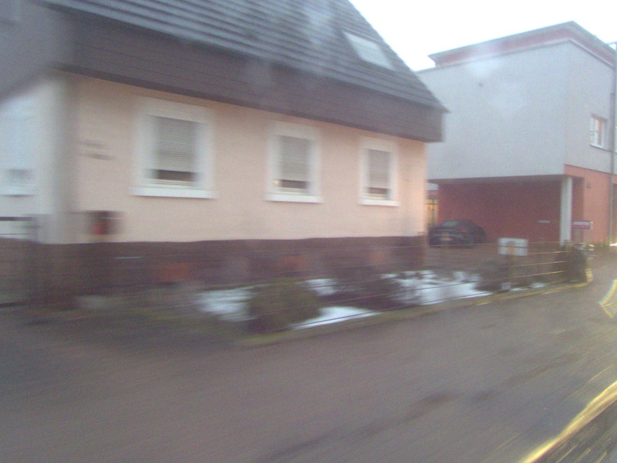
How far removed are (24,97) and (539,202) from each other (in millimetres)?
20240

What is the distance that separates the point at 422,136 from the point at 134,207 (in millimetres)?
7377

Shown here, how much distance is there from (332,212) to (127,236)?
4386 mm

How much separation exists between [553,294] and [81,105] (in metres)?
8.49

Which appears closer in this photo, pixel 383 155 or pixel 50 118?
pixel 50 118

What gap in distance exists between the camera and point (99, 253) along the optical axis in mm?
6669

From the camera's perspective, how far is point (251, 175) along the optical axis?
27.7ft

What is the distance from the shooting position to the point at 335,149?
9629 mm

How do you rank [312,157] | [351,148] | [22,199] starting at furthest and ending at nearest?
[351,148]
[312,157]
[22,199]

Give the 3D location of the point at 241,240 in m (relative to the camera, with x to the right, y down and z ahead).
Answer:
(-1.29, 0.17, 8.28)

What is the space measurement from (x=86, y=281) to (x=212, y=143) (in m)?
3.10

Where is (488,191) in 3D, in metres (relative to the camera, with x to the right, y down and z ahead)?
(9.33, -2.00, 21.27)

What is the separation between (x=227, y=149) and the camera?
8.11m

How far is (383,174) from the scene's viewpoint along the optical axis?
10580mm

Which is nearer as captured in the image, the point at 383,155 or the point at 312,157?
the point at 312,157

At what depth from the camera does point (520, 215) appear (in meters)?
20.3

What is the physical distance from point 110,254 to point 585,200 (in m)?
18.4

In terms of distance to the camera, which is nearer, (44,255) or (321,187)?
(44,255)

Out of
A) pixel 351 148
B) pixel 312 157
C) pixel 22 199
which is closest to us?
pixel 22 199

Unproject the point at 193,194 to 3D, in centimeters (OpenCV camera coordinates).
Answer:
(-209, -66, 775)

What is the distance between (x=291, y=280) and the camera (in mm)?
7277

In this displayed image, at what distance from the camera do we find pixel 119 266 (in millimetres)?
6962

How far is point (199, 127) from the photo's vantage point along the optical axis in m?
7.78
